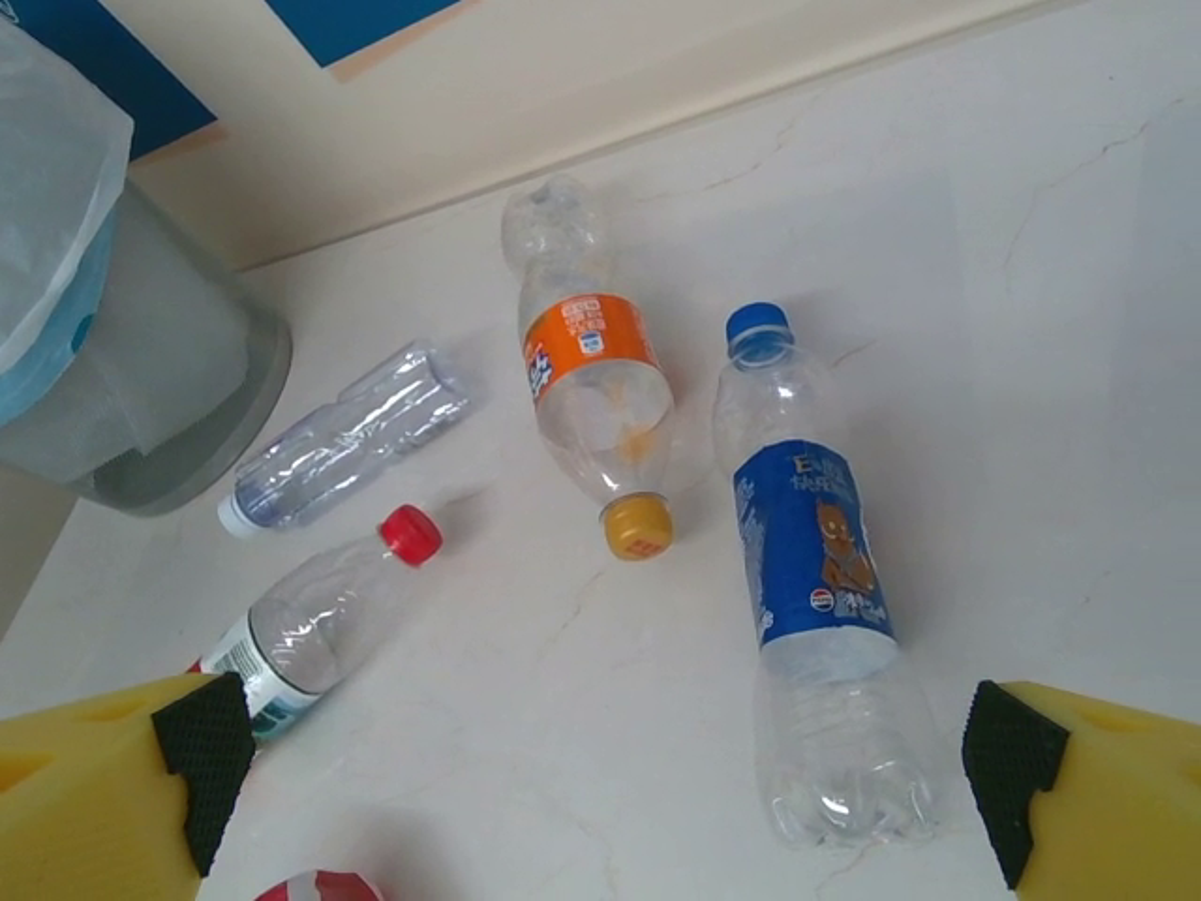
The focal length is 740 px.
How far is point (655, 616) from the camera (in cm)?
34.6
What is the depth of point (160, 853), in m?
0.078
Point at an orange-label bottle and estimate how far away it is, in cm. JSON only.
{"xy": [586, 329], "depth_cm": 36.5}
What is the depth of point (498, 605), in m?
0.392
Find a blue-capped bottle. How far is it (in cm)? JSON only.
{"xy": [845, 731], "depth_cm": 23.3}
